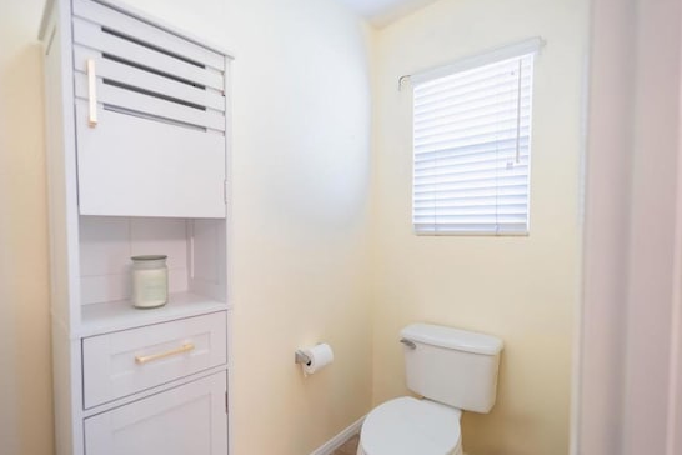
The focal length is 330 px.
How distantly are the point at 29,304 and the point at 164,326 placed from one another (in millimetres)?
436

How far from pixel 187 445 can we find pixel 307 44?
1768 mm

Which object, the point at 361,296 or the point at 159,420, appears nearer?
the point at 159,420

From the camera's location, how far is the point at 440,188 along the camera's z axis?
1.85 metres

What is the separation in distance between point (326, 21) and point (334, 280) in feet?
4.48

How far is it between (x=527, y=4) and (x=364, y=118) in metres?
0.91

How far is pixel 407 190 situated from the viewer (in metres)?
1.97

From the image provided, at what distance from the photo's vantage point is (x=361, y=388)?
2.04 m

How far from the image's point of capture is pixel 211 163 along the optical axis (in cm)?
109

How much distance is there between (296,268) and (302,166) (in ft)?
1.64

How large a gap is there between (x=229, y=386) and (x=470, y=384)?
42.4 inches

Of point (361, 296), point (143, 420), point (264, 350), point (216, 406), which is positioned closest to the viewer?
point (143, 420)

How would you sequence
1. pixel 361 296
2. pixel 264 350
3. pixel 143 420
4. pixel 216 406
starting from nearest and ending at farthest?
pixel 143 420, pixel 216 406, pixel 264 350, pixel 361 296

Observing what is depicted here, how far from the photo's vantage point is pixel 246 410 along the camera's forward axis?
1384 mm

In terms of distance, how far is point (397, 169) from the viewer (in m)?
2.02

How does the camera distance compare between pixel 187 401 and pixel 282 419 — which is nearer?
pixel 187 401

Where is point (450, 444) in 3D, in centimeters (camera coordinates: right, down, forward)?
(41, 83, 126)

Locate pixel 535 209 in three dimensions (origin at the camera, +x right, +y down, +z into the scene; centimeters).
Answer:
(88, -8, 158)

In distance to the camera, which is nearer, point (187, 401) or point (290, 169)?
point (187, 401)

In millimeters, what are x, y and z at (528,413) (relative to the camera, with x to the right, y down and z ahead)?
(882, 879, 1583)

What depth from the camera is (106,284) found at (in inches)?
42.7

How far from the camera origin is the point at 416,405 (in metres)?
1.52

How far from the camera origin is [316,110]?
1.73 metres
